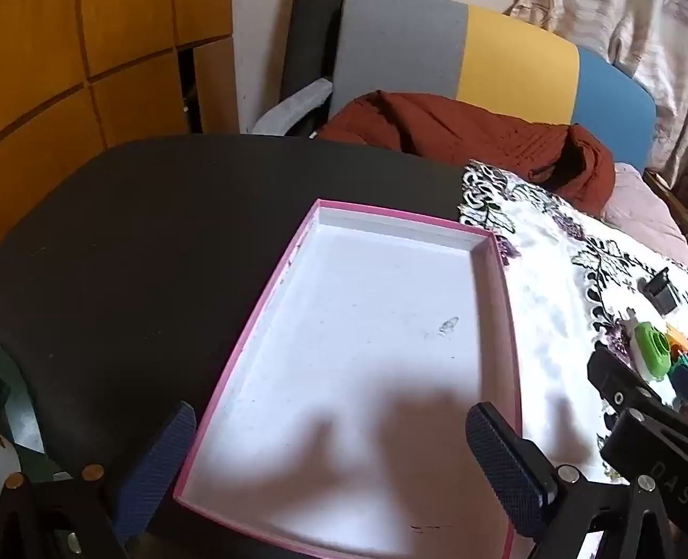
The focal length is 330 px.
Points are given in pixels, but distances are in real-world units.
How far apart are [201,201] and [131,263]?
0.409 feet

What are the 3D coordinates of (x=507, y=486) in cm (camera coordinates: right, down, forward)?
(4.8, 5.7, 6.9)

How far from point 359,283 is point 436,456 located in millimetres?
160

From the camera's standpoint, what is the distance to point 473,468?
17.6cm

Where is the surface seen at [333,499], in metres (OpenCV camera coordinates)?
(-0.005, 0.131, 0.162)

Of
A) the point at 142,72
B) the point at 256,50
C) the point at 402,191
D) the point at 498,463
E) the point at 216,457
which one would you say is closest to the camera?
the point at 498,463

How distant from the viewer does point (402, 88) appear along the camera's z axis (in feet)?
2.81

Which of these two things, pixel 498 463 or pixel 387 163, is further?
pixel 387 163

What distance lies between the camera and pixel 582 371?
9.34 inches

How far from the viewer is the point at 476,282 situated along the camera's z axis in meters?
0.30

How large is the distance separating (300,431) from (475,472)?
121mm

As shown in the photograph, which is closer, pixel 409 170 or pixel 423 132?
pixel 409 170

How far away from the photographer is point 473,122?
718mm

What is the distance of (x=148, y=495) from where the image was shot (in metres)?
0.06

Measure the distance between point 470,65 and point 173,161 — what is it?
2.771 feet

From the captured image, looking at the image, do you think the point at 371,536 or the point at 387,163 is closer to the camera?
the point at 371,536

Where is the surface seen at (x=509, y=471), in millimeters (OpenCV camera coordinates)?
(48, 52, 71)

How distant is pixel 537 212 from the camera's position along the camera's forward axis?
1.374 ft

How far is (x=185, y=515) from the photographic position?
145mm

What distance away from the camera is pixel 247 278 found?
0.946 ft

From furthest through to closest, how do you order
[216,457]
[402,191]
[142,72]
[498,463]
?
[142,72] > [402,191] > [216,457] > [498,463]

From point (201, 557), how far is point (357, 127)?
0.86 m

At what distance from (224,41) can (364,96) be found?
2.297 ft
